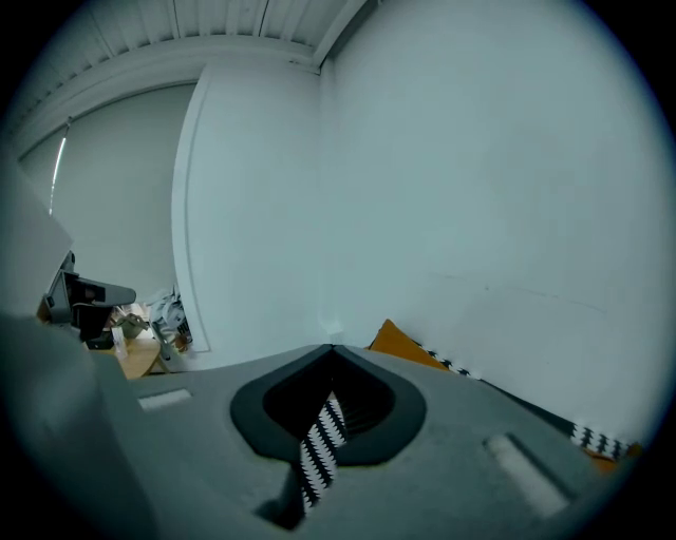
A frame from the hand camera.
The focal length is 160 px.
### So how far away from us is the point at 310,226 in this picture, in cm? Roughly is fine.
114 cm

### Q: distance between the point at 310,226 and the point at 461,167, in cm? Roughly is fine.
96 cm

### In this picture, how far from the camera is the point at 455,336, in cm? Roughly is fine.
41 cm

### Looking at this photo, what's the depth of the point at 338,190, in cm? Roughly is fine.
99 cm

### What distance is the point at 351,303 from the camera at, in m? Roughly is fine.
0.96 m

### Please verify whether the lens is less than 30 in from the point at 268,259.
no

